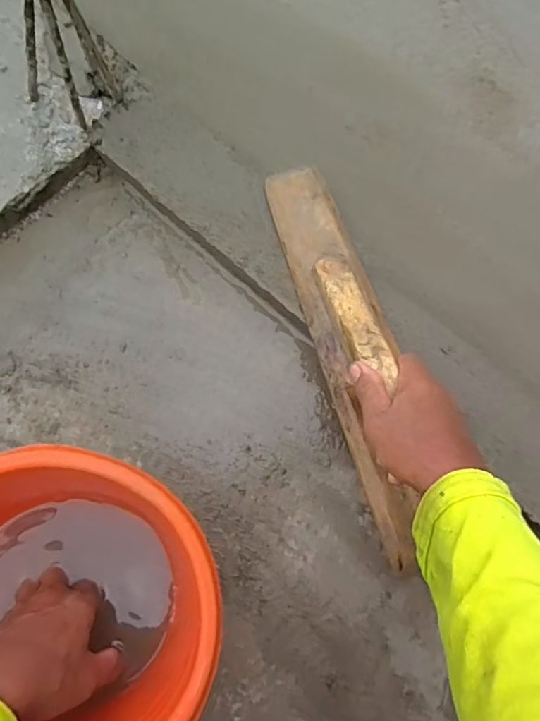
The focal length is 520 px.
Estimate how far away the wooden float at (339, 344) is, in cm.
46.5
